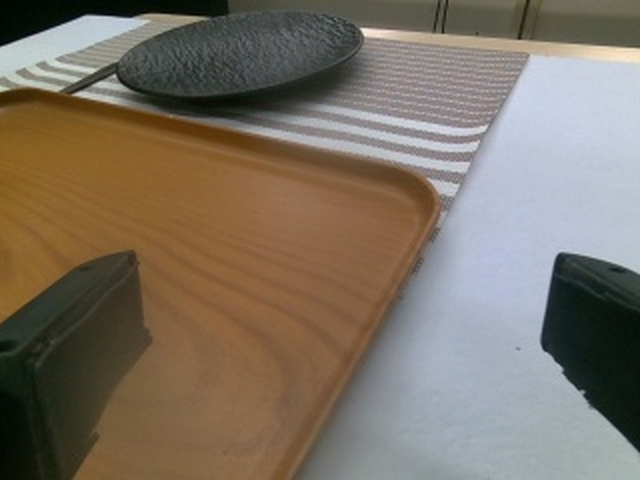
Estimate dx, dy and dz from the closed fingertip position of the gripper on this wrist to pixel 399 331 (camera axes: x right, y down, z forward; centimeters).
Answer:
(2.7, 2.9, 6.0)

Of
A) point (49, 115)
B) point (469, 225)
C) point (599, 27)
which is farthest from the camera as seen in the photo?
point (599, 27)

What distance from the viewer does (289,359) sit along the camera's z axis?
16.1cm

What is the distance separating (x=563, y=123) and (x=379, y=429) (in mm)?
237

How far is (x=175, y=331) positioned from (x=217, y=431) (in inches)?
1.85

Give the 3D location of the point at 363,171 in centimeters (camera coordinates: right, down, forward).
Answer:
(2.3, -3.7, 23.7)

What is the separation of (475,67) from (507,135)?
105 millimetres

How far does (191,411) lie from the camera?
147mm

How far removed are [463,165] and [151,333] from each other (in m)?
0.185

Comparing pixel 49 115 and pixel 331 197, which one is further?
pixel 49 115

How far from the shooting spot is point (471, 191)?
23.5cm

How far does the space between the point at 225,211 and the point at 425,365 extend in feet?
0.414

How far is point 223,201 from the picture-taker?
9.21 inches

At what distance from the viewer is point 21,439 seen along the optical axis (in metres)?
0.060

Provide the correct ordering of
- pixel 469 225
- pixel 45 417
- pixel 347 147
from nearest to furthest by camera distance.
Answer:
pixel 45 417
pixel 469 225
pixel 347 147

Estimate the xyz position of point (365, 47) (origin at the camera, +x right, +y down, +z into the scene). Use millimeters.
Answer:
(41, -177, 399)

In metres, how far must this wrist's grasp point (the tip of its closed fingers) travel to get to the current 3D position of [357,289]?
0.073

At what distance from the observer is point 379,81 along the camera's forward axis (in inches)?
13.43

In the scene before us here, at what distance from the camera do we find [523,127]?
281 millimetres

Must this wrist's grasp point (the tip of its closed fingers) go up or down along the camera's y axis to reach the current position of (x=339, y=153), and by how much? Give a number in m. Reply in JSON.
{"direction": "up", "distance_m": 0.055}

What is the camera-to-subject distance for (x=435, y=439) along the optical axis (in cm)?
14.1

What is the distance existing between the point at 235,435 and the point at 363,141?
192mm

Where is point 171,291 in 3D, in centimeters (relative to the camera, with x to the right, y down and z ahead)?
(-6.6, 2.2, 18.8)

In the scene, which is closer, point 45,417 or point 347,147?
point 45,417

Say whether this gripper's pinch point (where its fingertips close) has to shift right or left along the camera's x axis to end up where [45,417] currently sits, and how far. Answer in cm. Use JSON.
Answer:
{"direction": "left", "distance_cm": 4.3}

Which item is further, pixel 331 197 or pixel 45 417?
pixel 331 197

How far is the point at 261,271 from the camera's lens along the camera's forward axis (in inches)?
7.65
